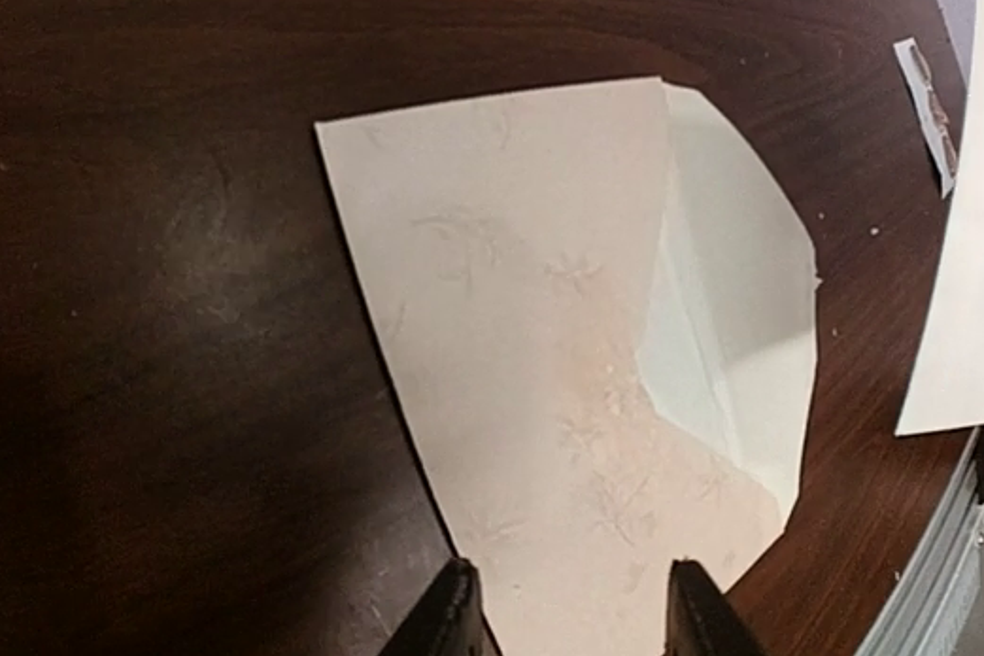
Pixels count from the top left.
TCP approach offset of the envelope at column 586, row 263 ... 8 centimeters.
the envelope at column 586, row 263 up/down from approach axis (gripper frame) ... 2 centimeters up.
